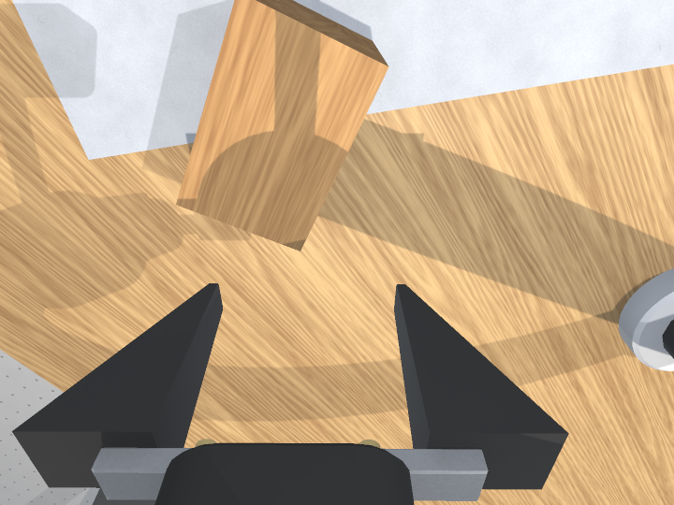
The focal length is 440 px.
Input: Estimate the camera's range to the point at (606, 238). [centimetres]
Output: 30.1 cm
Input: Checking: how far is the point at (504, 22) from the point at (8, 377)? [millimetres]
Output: 1554 mm
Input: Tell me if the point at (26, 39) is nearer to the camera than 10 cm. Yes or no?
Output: no
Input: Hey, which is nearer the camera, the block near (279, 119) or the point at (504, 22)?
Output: the block near (279, 119)
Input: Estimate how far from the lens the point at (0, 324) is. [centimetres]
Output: 33.9 cm
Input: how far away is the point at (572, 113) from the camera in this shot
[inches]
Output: 10.1 in
